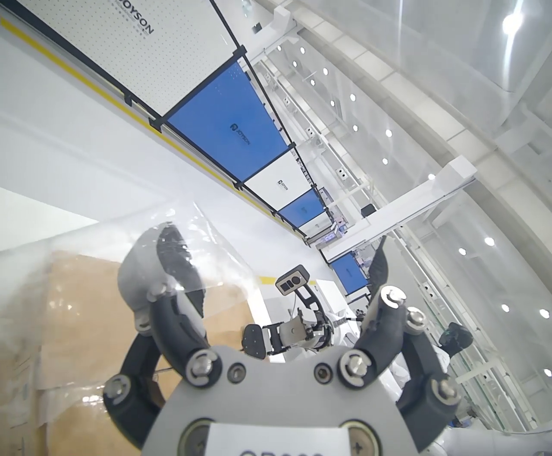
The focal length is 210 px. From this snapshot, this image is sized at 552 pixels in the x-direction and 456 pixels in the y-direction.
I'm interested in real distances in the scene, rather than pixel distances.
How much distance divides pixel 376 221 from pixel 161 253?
19.502ft

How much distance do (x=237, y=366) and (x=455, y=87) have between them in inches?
224.00

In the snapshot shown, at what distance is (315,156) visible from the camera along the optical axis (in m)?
6.371

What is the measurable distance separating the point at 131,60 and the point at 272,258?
264.1 cm

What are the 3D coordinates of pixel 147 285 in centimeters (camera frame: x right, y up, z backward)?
(-5.2, -2.2, -7.9)

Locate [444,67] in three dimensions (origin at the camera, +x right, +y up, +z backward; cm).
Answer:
(315.6, 310.7, -363.6)

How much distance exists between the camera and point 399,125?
5.153 metres

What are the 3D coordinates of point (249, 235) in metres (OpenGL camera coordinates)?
(-0.417, -0.094, -2.813)

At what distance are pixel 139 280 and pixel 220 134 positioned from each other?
274.8 centimetres

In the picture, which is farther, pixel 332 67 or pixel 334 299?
pixel 332 67

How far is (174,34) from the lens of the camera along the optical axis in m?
1.553

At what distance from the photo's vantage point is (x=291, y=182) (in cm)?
386.2

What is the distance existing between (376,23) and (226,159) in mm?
4841

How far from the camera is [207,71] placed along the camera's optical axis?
188.2 cm

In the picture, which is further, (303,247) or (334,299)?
(303,247)

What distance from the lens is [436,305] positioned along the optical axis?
19.341 ft

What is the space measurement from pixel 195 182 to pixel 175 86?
907 millimetres

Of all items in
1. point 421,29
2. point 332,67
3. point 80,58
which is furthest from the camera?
point 332,67

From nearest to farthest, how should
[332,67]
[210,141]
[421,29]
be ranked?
1. [210,141]
2. [421,29]
3. [332,67]

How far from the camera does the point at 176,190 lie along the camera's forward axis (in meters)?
1.819

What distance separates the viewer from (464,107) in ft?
12.313

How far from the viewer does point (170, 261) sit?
89 mm
